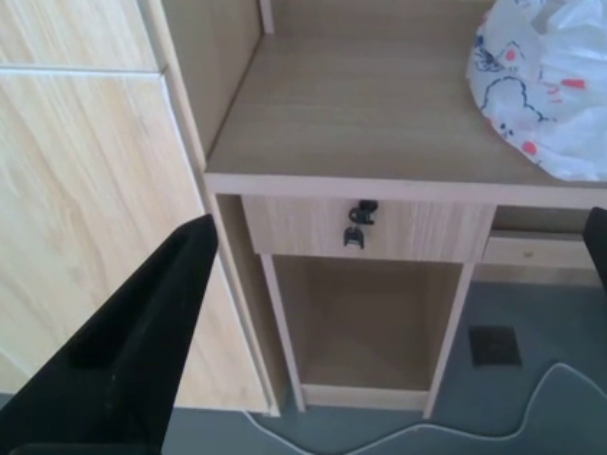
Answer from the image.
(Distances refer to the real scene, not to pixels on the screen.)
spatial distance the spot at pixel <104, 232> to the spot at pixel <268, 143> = 222mm
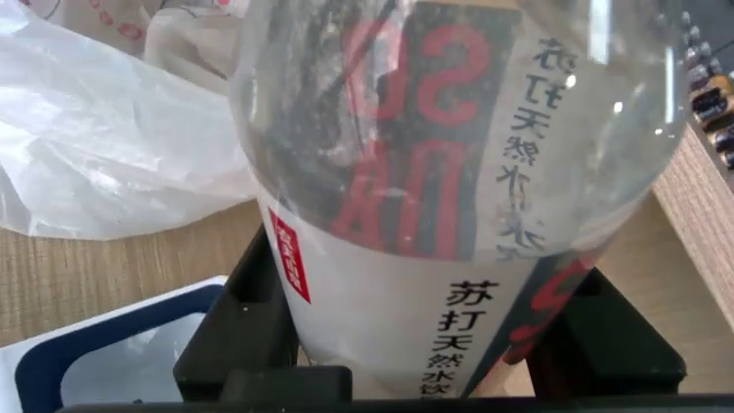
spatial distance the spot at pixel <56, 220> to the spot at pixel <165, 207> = 55mm
